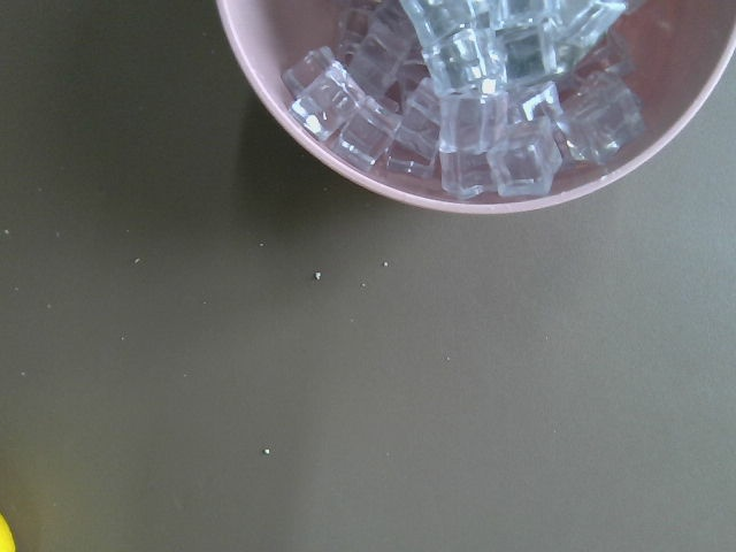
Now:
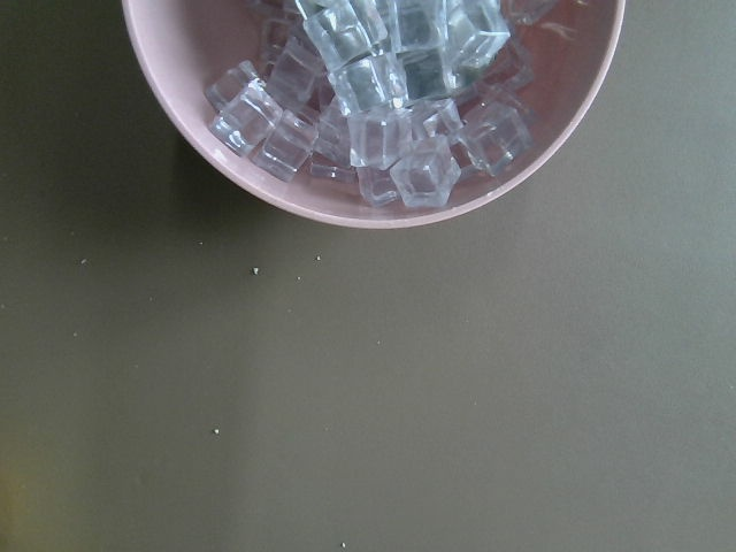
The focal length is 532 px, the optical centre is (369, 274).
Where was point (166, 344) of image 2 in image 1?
[218, 352]
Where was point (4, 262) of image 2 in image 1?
[54, 259]
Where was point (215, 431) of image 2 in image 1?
[266, 451]
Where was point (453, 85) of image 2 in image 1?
[553, 68]
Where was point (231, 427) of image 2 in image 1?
[284, 447]
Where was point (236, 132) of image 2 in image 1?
[313, 117]
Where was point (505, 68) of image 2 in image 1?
[602, 58]
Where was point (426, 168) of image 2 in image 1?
[531, 148]
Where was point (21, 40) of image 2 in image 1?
[89, 32]
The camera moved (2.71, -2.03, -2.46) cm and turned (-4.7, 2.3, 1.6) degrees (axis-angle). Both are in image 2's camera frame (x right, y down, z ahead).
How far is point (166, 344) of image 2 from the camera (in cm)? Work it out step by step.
Same point in image 1: (218, 352)
Lens distortion: small
Without the rotation = (218, 352) rotated by (4.7, -2.3, -1.6) degrees = (198, 313)
Parallax in x = 198 − 166 = 32 px
Pixels from centre = 198 − 369 = -171 px
Depth = (focal length × move right − pixels from centre × move ahead) ÷ parallax = (532 × 2.71 − (-171) × (-2.46)) ÷ 32 = (1441.72 − 420.66) ÷ 32 = 1021.06 ÷ 32 = 31.9 cm
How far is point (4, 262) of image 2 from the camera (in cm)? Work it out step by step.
Same point in image 1: (54, 259)
Lens distortion: small
Without the rotation = (54, 259) rotated by (4.7, -2.3, -1.6) degrees = (22, 224)
Parallax in y = 224 − 262 = -38 px
Pixels from centre = 224 − 274 = -50 px
Depth = (focal length × move down − pixels from centre × move ahead) ÷ parallax = (532 × (-2.03) − (-50) × (-2.46)) ÷ (-38) = (-1079.96 − 123) ÷ (-38) = -1202.96 ÷ (-38) = 31.7 cm
